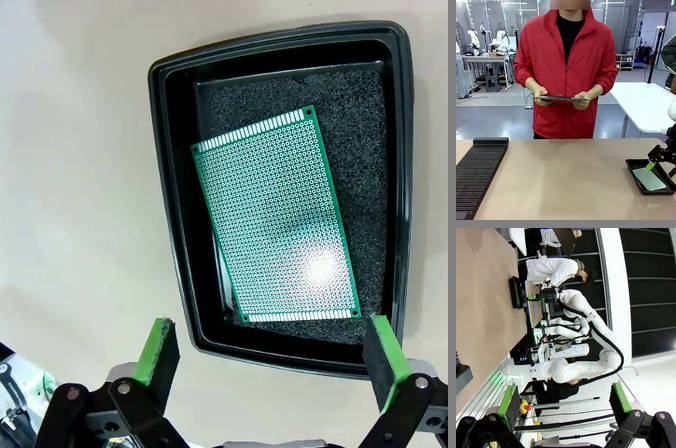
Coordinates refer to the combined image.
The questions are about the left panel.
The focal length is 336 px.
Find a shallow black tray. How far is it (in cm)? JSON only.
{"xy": [166, 169], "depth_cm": 18.8}
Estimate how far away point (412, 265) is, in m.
0.177
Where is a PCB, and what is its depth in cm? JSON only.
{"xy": [275, 217], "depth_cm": 19.1}
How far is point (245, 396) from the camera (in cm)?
26.0
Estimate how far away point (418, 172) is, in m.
0.161
